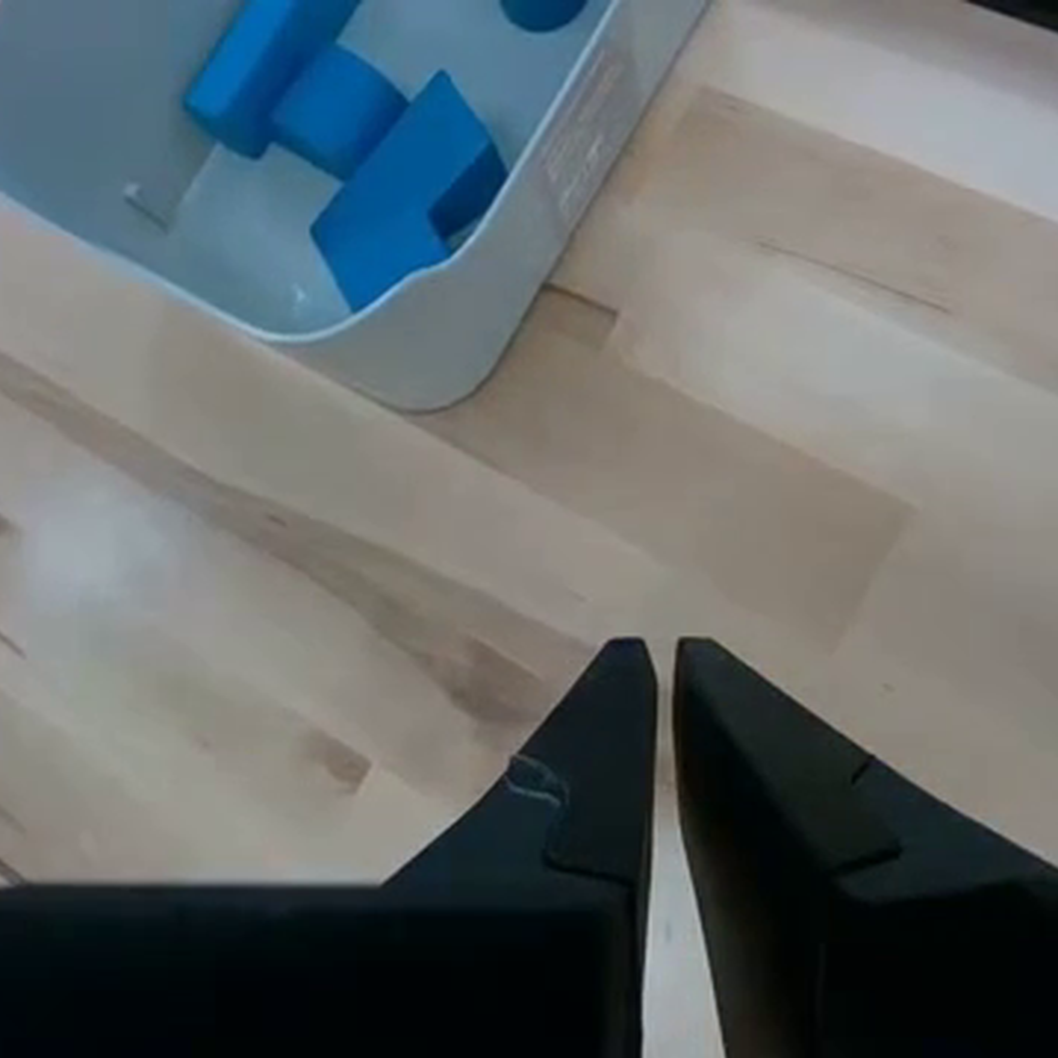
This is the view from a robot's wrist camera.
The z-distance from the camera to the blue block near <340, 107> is eleven inches.
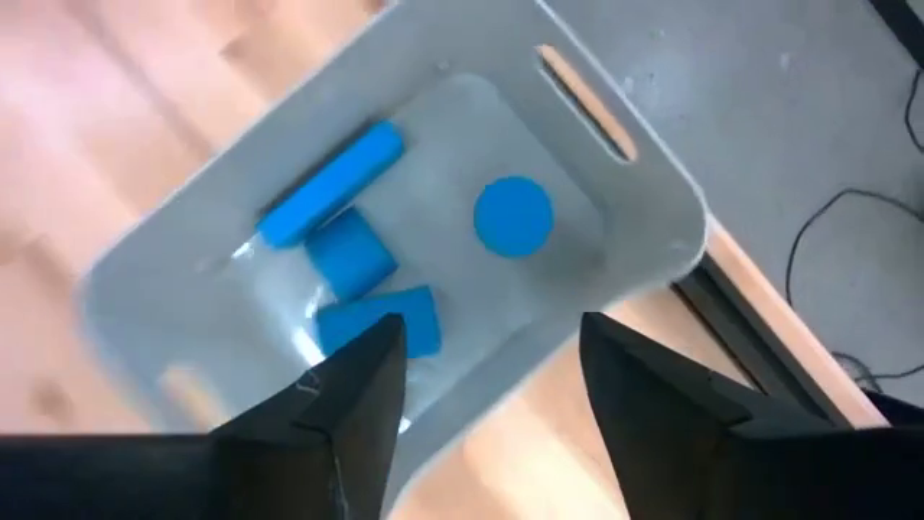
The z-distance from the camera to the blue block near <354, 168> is eight inches.
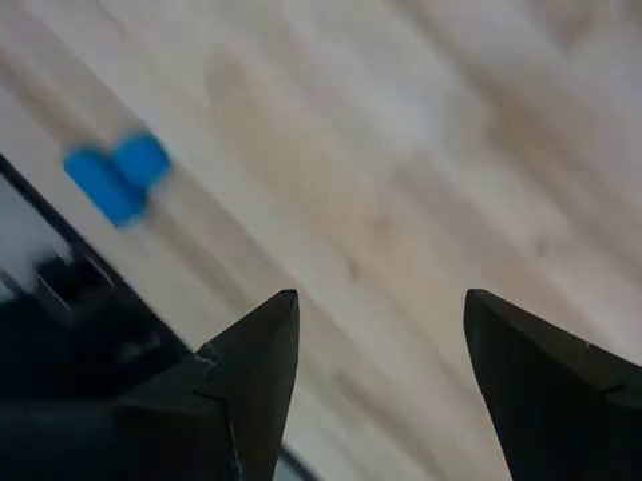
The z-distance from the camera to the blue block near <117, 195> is thirteen inches.
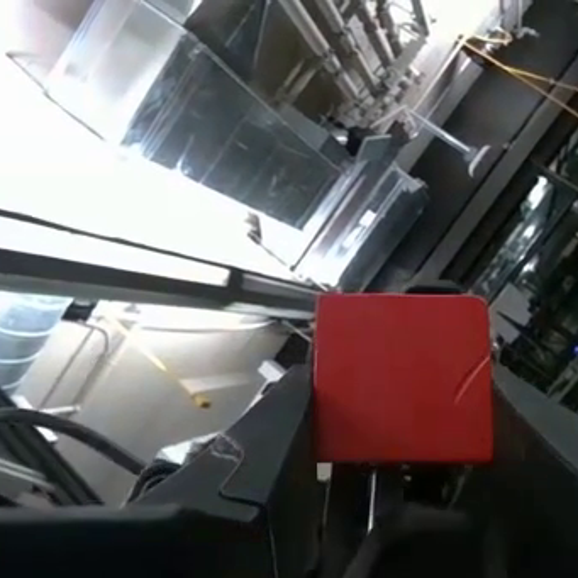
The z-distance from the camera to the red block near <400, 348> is four inches.
